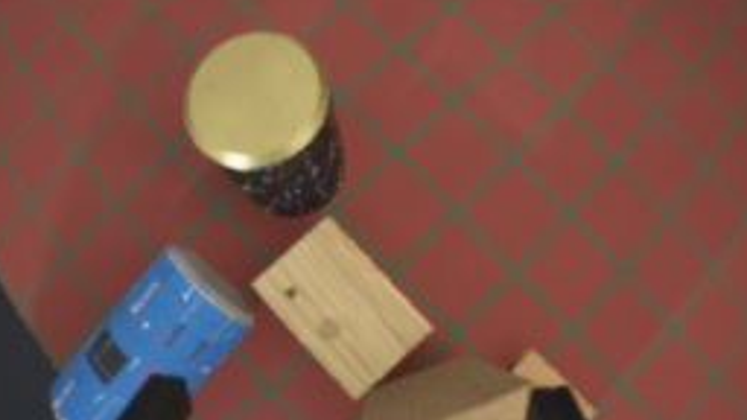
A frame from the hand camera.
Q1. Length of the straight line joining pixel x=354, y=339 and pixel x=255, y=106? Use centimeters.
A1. 12.6

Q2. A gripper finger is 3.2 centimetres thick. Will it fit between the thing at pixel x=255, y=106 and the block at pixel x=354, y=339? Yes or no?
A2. No.

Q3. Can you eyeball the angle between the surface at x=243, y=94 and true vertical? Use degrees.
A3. 90

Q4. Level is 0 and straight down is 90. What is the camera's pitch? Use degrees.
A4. 79

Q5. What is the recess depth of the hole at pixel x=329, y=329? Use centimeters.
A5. 0.6

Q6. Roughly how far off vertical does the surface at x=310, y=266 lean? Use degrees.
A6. 90

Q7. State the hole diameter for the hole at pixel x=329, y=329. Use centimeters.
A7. 1.1

